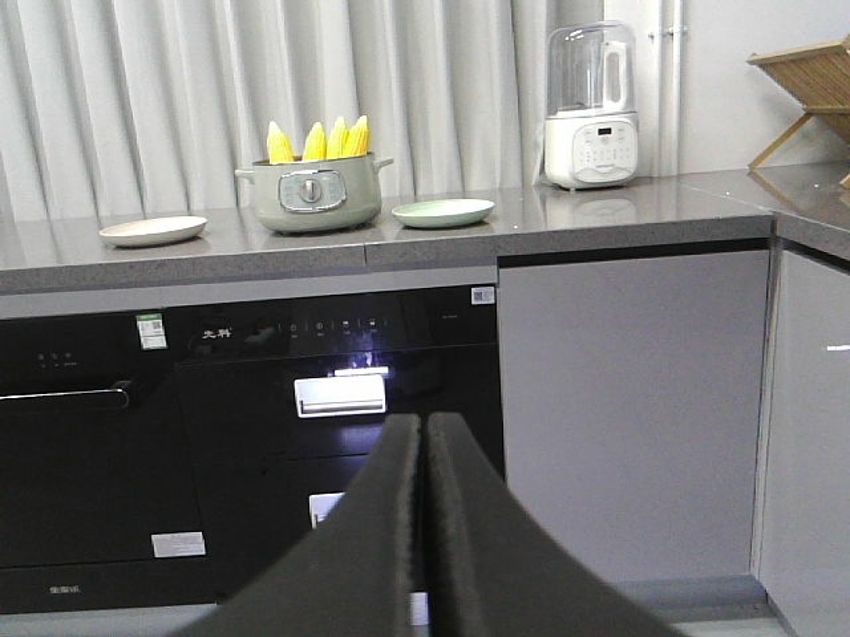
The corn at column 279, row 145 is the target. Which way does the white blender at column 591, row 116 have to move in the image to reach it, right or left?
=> left
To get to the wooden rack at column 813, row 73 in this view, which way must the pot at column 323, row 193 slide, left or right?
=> right
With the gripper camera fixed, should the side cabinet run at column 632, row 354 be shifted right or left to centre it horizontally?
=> left
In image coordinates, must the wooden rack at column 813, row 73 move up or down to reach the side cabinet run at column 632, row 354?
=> down
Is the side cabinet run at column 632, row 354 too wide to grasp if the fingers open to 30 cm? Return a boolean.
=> True
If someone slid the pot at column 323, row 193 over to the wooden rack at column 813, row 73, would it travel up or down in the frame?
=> up
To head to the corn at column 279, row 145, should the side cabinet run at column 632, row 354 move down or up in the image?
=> up
